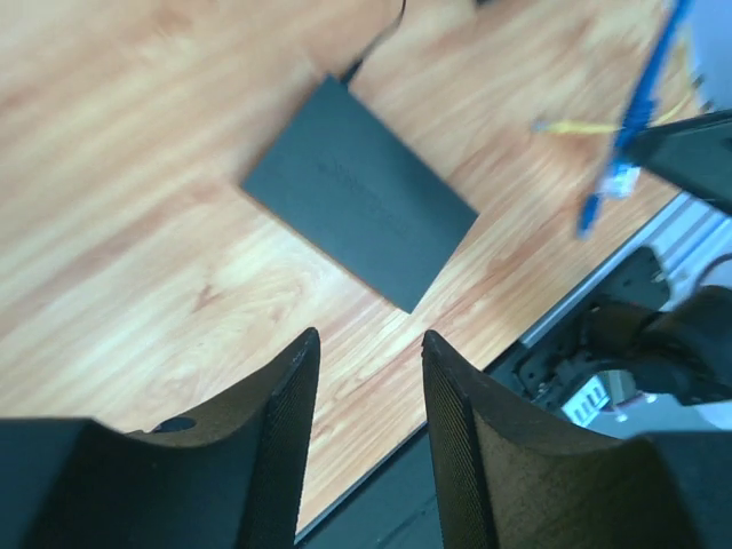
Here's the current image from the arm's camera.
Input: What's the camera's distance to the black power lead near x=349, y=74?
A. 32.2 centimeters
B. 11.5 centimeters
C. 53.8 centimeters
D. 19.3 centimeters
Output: A.
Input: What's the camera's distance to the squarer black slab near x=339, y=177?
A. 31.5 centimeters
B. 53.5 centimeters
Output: A.
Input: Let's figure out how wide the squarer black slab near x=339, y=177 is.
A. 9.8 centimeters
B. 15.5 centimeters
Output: A.
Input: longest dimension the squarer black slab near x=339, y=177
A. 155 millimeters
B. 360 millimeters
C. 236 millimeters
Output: A.
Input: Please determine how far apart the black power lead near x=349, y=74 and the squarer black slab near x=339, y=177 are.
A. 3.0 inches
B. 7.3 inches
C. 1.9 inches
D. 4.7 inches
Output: A.
